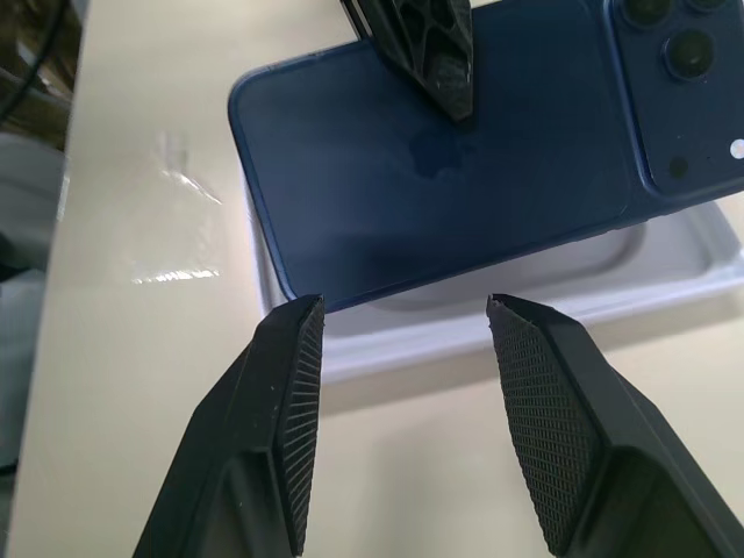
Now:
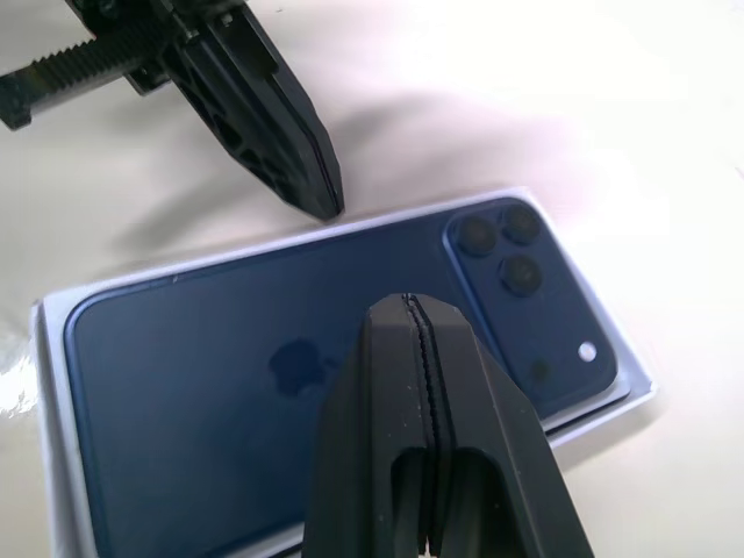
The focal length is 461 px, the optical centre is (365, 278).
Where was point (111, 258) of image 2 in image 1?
hidden
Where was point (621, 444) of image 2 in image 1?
[700, 333]
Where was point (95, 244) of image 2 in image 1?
hidden
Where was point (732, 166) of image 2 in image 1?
out of view
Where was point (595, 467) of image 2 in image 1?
[672, 348]
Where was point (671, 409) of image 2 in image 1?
out of view
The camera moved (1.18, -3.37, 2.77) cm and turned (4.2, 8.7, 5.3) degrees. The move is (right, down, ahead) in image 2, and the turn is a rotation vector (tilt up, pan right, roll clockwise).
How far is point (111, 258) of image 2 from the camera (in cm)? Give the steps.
In image 1: hidden, so can't triangulate
Estimated depth ≈ 16.1 cm
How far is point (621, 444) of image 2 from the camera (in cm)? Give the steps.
In image 1: (700, 333)
Lens distortion: small
Corrected for the turn = (700, 333) rotated by (-4.2, -8.7, -5.3) degrees = (610, 335)
Shift in y = 335 - 444 = -109 px
Pixels from centre = 335 - 278 = 57 px
Depth = (focal length * move down - pixels from centre * move ahead) / shift = (461 * (-3.37) - 57 * 2.77) / (-109) = (-1553.57 - 157.89) / (-109) = -1711.46 / (-109) = 15.7 cm
